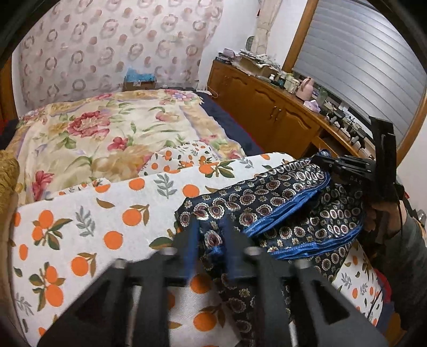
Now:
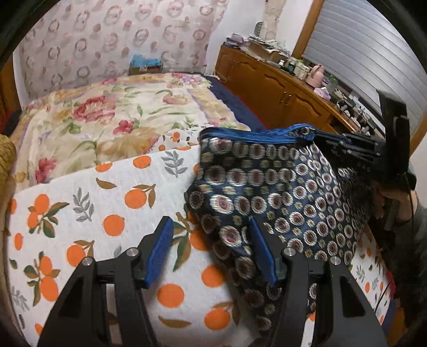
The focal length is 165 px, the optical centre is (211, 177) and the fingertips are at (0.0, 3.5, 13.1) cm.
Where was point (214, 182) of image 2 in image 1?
[202, 203]
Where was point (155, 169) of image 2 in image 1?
[149, 191]
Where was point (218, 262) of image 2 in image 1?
[205, 273]
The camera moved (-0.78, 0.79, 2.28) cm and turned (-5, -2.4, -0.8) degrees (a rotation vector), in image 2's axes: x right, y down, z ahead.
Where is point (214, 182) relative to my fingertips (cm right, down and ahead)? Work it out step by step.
In image 1: (202, 203)
Lens distortion: small
Corrected for the turn = (202, 203) rotated by (5, 2.4, 0.8) degrees = (209, 188)
Shift in y = 188 − 182 = 6 px, too small to triangulate
Depth by eye ≈ 13.9 cm
Right of the camera = (x − centre x) × depth / focal length = (214 − 211) × 13.9 / 165 = 0.3 cm
Down from the camera = (y − centre y) × depth / focal length = (182 − 177) × 13.9 / 165 = 0.4 cm
Offset = (right, down, depth) − fingertips = (0.3, 0.4, 13.9) − (0.0, 3.5, 13.1) = (0.3, -3.1, 0.8) cm
Between the fingers? no
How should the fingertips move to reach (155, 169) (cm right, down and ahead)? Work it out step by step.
In image 1: (149, 191)
Lens distortion: small
Corrected for the turn = (149, 191) rotated by (5, 2.4, 0.8) degrees = (157, 176)
Shift in y = 176 − 169 = 7 px, too small to triangulate
Depth by eye ≈ 16.8 cm
Right of the camera ≈ -6.0 cm
Down from the camera ≈ -0.9 cm
Offset = (right, down, depth) − fingertips = (-6.0, -0.9, 16.8) − (0.0, 3.5, 13.1) = (-6.0, -4.4, 3.7) cm
Between the fingers? no
